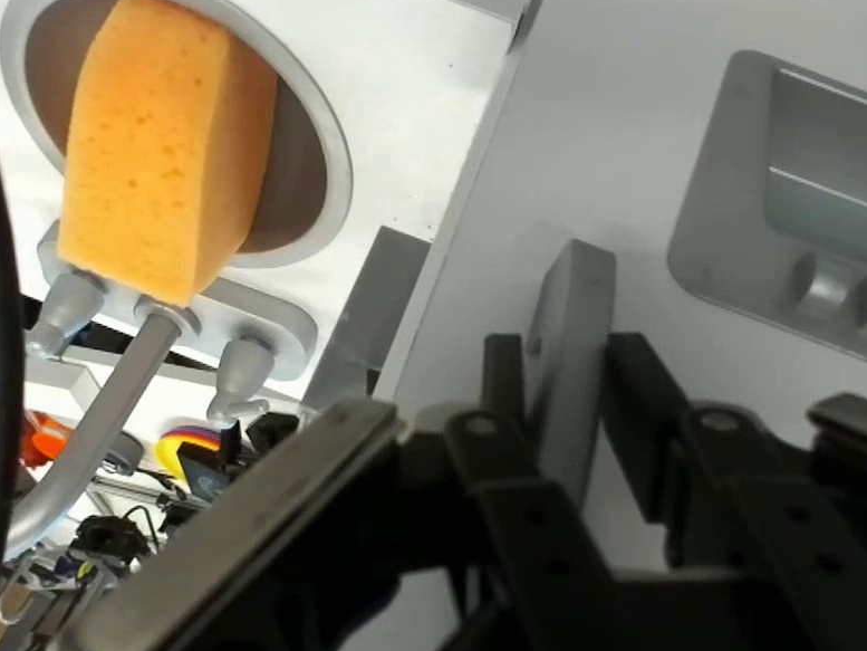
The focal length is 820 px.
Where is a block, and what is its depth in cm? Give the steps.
Location: (148, 150)
Edge pixels: (135, 291), (197, 12)
Apparent span = √((197 - 135)² + (291 - 12)²) = 286 px
True span ≈ 11.4 cm
Depth = focal length · true span / apparent span = 820 · 11.4 / 286 = 32.7 cm
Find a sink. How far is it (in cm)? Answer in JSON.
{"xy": [340, 184], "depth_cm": 35.3}
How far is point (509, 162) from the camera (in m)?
0.237
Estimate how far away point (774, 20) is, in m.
0.312
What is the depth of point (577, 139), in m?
0.248
